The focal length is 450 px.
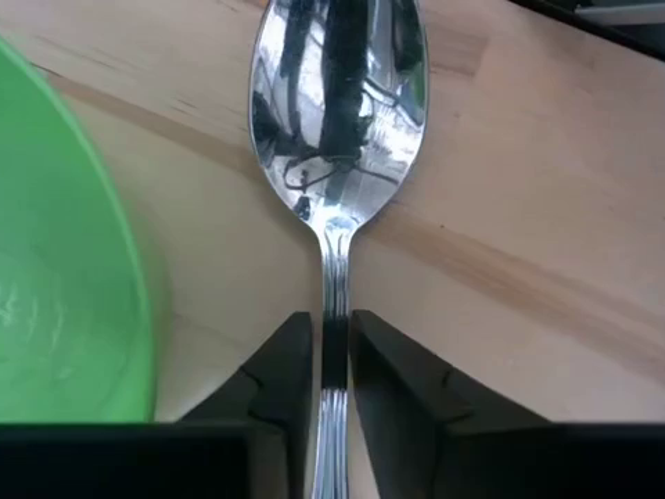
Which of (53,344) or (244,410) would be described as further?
(53,344)

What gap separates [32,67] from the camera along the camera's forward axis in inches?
3.88

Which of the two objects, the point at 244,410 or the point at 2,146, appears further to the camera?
the point at 2,146

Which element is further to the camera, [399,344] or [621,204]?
[621,204]

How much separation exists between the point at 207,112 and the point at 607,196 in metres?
0.098

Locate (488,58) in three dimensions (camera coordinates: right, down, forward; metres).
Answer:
(0.037, -0.045, 0.110)

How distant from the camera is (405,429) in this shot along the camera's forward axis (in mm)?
71

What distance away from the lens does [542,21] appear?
4.35 inches

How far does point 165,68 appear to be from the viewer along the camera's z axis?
0.338 feet

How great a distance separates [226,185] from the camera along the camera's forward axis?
106mm

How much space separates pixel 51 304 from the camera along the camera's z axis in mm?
101

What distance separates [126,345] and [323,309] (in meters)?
0.048

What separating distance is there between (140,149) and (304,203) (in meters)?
0.041

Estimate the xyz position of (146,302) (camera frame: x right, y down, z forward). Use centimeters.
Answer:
(-4.4, 1.3, 10.2)

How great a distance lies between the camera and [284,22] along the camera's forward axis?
0.099 metres

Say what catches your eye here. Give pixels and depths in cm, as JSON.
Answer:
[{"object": "metal spoon", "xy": [333, 112], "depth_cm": 10.0}]

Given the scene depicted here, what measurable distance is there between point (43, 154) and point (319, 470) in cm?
9.9

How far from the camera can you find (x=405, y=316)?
0.111m
